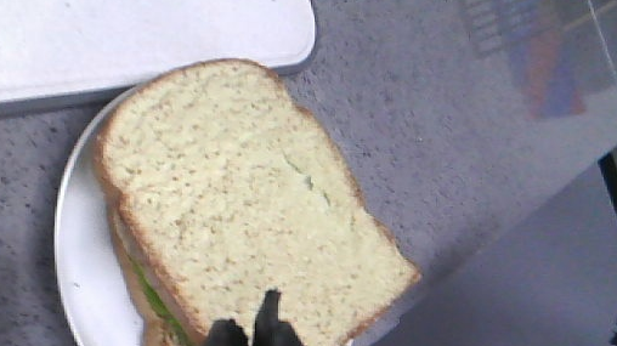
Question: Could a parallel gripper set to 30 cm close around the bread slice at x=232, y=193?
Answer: yes

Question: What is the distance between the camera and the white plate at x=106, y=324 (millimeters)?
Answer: 259 mm

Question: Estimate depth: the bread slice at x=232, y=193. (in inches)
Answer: 10 in

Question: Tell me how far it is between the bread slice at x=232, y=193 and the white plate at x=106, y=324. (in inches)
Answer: 3 in

